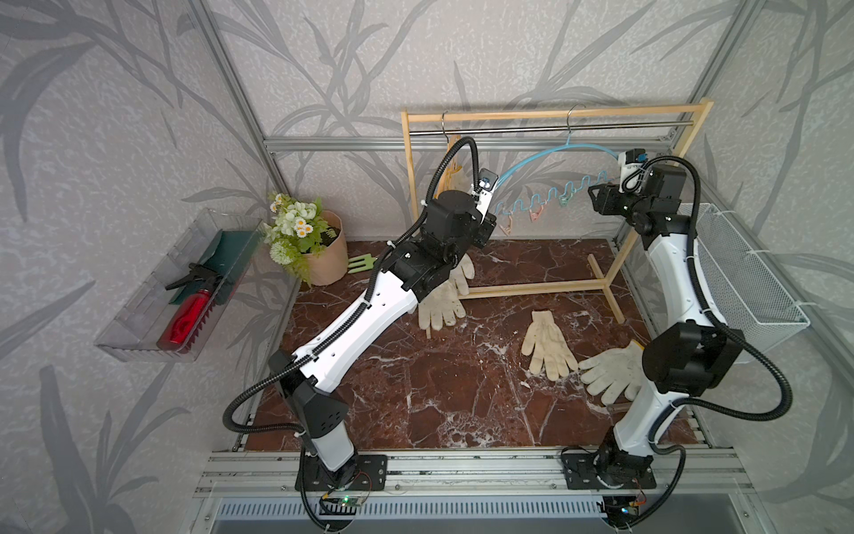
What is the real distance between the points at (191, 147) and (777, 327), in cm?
122.9
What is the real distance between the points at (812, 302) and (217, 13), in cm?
135.4
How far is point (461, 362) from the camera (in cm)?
92.5
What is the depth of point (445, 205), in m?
0.478
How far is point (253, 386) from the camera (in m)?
0.403
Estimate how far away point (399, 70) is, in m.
0.832
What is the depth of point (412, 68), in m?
0.826
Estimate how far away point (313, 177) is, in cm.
106.6
